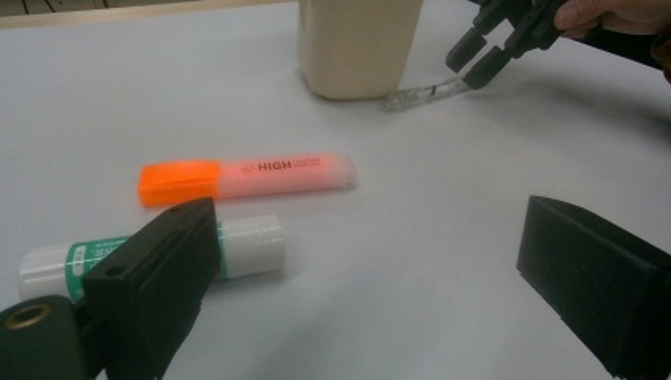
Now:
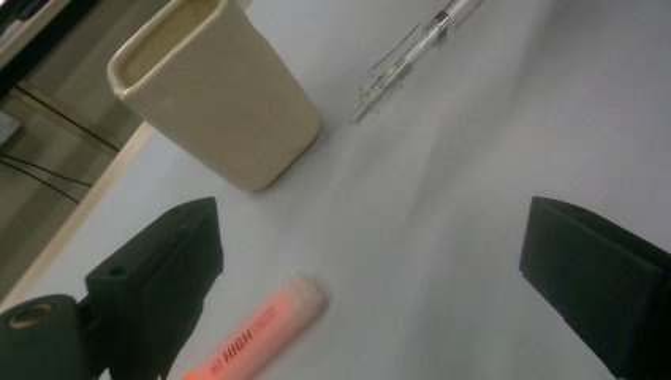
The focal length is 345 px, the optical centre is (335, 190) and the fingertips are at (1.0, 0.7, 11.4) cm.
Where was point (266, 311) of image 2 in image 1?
[311, 159]
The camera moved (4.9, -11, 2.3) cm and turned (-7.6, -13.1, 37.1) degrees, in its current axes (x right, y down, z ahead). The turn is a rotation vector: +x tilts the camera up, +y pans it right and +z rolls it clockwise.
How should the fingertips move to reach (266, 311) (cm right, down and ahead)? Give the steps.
Same point in image 1: (311, 159)
Lens distortion: small
Corrected for the turn = (311, 159) rotated by (7.6, 13.1, -37.1) degrees = (356, 111)
Disparity in y = 111 - 311 = -200 px
Pixels from centre = 111 - 190 = -79 px
Depth = (focal length · move down - pixels from centre · move ahead) / disparity = (345 · (-11) - (-79) · 2.3) / (-200) = (-3795 - (-181.7)) / (-200) = -3613.3 / (-200) = 18.1 cm
Right of the camera = (x - centre x) · depth / focal length = (266 - 335) · 18.1 / 345 = -3.6 cm
Down from the camera = (y - centre y) · depth / focal length = (311 - 190) · 18.1 / 345 = 6.3 cm
Offset = (right, down, depth) - fingertips = (-3.6, 6.3, 18.1) - (1.0, 0.7, 11.4) = (-4.6, 5.6, 6.7) cm
Between the fingers? no
